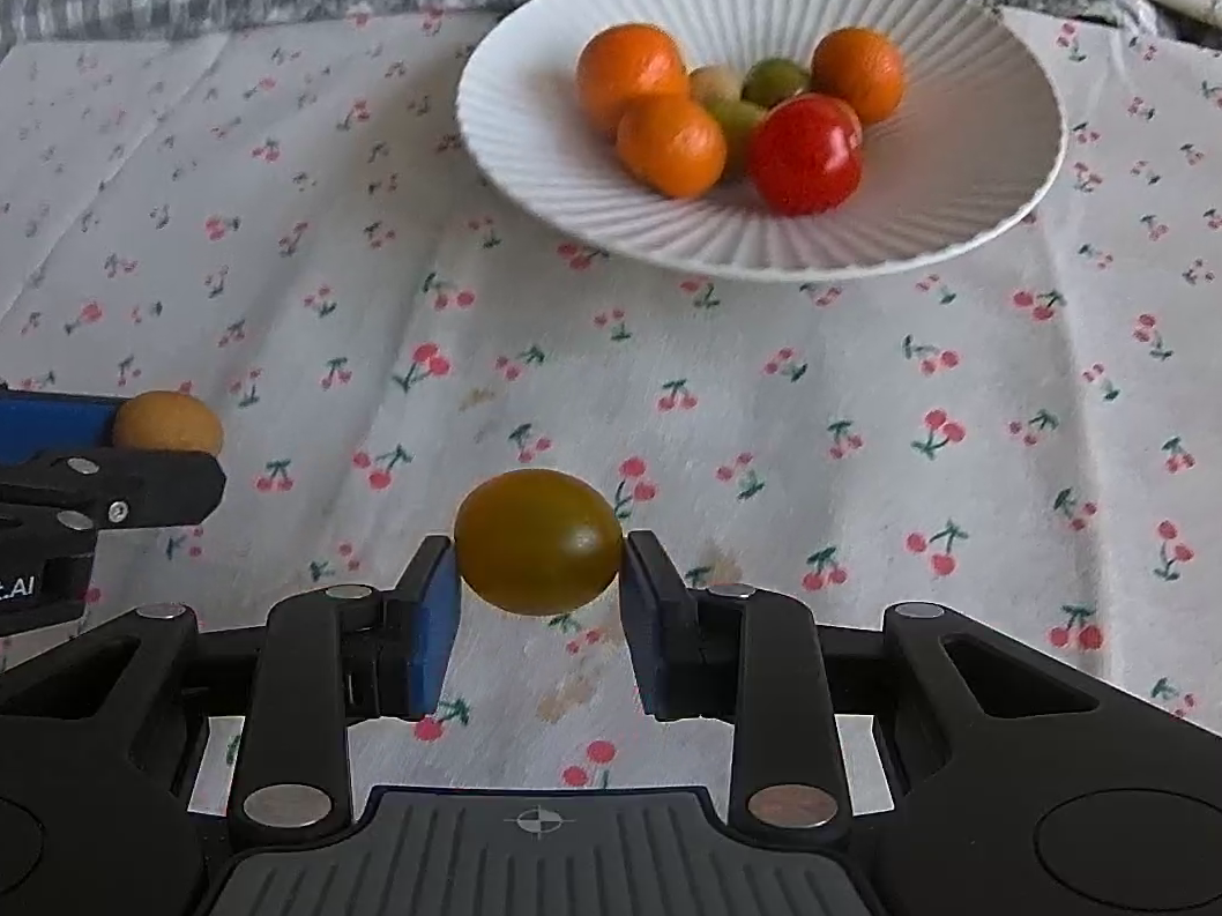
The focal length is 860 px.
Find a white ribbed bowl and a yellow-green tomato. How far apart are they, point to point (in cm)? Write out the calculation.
White ribbed bowl: at (974, 144), depth ≈ 26.5 cm
Yellow-green tomato: at (537, 541), depth ≈ 13.4 cm
Gap across the image ≈ 18.0 cm
Depth gap = 26.5 - 13.4 = 13.1 cm
Distance = sqrt(gap across the image^2 + depth gap^2) = sqrt(18.0^2 + 13.1^2) = 22.3 cm
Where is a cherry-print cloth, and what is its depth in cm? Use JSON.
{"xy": [1160, 432], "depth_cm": 20.8}
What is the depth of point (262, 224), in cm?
33.1
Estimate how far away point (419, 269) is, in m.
0.292
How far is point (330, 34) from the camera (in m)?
0.426
